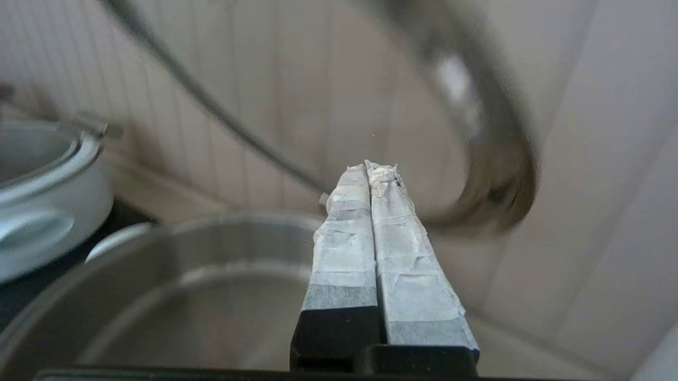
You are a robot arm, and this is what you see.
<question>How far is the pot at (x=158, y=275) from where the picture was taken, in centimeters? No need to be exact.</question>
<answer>38 cm.</answer>
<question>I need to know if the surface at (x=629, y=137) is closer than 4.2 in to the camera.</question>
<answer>No.</answer>
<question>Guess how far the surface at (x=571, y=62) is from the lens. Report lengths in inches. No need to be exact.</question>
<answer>10 in.</answer>
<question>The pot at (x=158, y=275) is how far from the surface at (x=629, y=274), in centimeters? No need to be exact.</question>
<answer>46 cm.</answer>
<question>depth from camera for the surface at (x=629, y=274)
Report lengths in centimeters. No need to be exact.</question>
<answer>29 cm.</answer>
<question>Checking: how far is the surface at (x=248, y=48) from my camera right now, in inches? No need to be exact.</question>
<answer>17 in.</answer>
